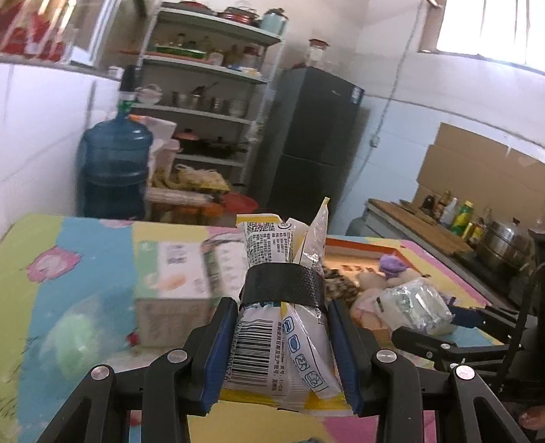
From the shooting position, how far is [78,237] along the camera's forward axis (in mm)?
327

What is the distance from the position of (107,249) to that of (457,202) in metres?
1.769

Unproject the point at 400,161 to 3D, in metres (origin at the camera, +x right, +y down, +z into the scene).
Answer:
(0.980, -0.471, 1.865)

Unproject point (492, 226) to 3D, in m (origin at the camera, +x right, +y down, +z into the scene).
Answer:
(0.967, 0.008, 0.894)

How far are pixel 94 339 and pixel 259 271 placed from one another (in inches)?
6.39

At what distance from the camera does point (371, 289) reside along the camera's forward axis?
0.345m

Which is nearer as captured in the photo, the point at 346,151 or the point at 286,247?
the point at 286,247

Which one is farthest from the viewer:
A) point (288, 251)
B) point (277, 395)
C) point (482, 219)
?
point (482, 219)

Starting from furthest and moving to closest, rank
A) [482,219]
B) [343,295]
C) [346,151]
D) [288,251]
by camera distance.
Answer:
[346,151]
[482,219]
[343,295]
[288,251]

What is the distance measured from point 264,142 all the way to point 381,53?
1.412m

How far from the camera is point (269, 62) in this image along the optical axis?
200.9 centimetres

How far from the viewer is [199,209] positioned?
1035 mm

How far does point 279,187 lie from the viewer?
2.121 meters

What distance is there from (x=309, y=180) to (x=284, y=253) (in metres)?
2.137

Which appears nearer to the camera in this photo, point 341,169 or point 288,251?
point 288,251

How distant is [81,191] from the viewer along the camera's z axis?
798mm

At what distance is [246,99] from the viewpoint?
219.4cm

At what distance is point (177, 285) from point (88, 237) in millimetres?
233

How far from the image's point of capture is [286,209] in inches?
88.18

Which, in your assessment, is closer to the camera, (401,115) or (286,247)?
(286,247)

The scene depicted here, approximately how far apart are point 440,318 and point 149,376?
228 millimetres

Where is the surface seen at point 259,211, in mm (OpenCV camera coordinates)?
(-105, -84, 2224)

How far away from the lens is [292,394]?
91 mm
